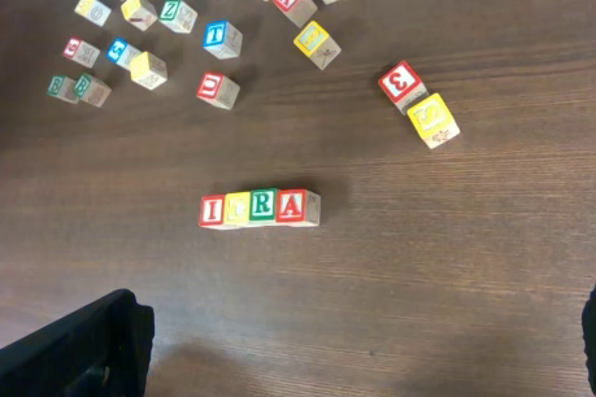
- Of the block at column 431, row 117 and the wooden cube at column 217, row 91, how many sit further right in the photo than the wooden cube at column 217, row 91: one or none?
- One.
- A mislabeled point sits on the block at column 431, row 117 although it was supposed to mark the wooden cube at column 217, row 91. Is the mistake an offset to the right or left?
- Right.
